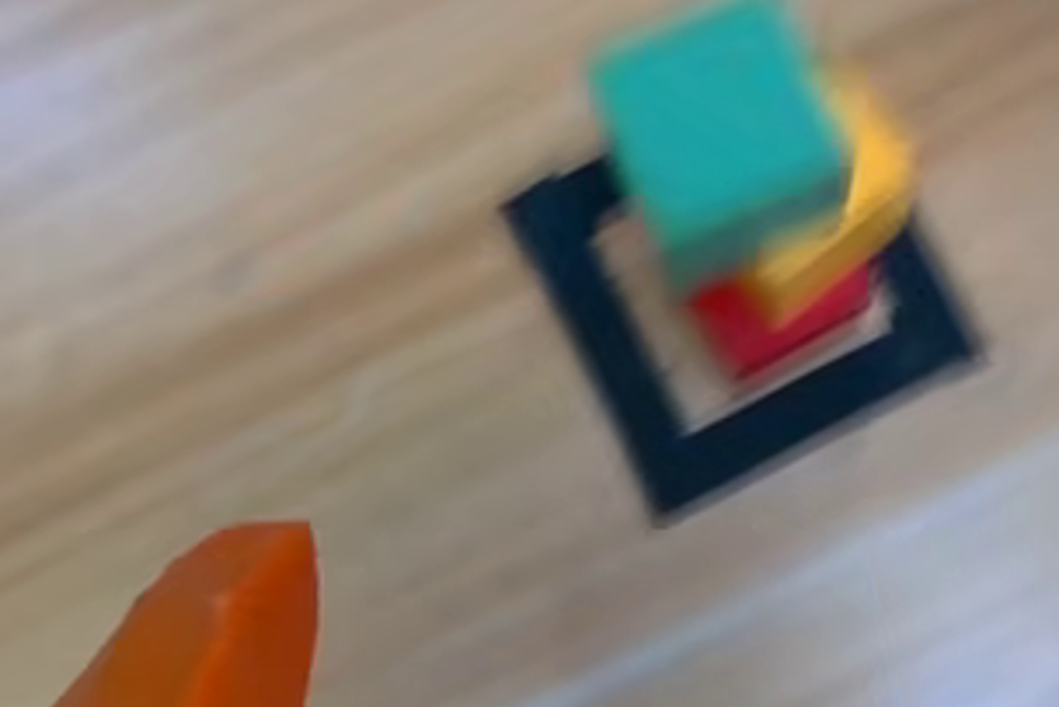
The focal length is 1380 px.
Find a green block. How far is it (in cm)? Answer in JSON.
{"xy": [726, 141], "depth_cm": 26.2}
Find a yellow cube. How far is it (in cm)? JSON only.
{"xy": [820, 255], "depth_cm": 30.4}
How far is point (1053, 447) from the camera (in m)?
0.368
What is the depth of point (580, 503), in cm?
37.7
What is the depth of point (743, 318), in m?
0.342
